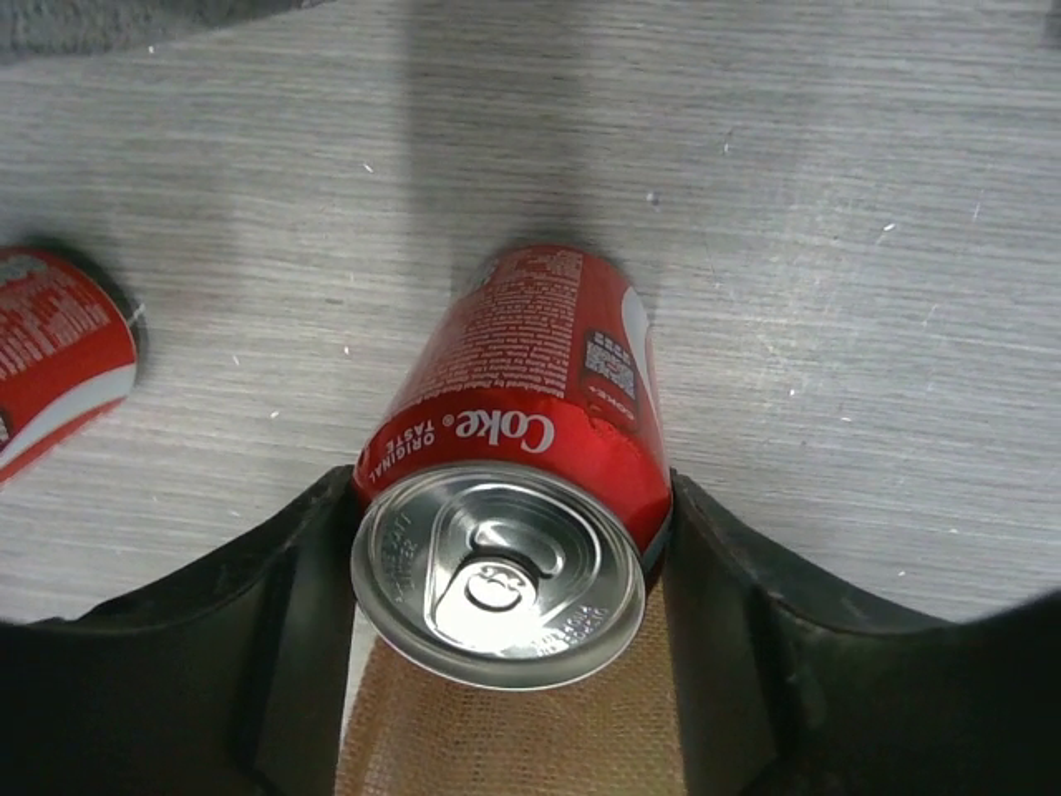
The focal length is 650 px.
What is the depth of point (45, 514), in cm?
28.4
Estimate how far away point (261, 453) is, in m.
0.253
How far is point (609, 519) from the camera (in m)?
0.107
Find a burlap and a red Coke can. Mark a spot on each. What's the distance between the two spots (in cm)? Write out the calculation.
Burlap: pixel (425, 737), depth ≈ 19.6 cm
Red Coke can: pixel (514, 473), depth ≈ 10.5 cm
Gap across the image ≈ 9.4 cm
Depth gap = 19.6 - 10.5 = 9.1 cm
Total distance = √(gap across the image² + depth gap²) = √(9.4² + 9.1²) = 13.1 cm
